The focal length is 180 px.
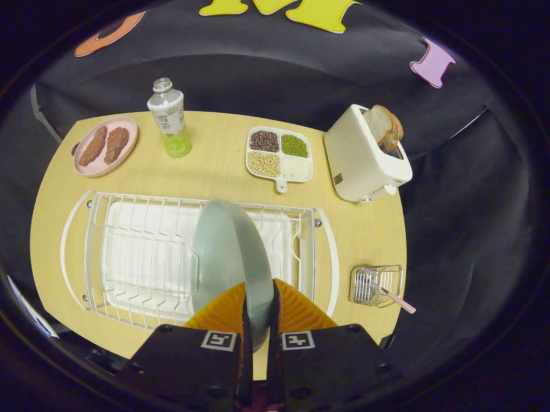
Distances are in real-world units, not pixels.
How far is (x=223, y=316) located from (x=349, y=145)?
428 millimetres

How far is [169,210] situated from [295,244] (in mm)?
266

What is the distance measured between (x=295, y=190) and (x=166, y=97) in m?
0.353

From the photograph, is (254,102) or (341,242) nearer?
(341,242)

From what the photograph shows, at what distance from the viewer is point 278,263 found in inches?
13.76

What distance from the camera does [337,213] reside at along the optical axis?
44.9cm

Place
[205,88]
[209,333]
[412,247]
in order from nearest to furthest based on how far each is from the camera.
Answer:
[209,333]
[205,88]
[412,247]

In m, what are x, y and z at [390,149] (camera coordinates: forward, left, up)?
(0.342, -0.267, 0.151)

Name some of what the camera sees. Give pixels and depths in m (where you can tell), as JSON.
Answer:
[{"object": "pale grey-green round plate", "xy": [229, 252]}, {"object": "white wire dish rack", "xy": [132, 252]}, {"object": "small silver wire basket", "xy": [375, 284]}, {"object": "pink patterned handle", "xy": [398, 301]}, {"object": "light wooden table", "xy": [212, 166], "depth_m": 0.396}]

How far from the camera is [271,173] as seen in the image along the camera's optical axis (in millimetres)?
418

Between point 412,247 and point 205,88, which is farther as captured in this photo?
point 412,247

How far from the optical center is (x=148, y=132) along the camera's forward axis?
1.240ft

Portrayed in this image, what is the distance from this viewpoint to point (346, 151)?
1.289ft

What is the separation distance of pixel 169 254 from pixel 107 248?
15.0 centimetres

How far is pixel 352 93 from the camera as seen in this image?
0.433 m

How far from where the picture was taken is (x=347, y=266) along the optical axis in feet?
1.319

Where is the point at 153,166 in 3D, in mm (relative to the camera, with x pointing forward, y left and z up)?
(352, 278, 108)

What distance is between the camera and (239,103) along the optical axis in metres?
0.489
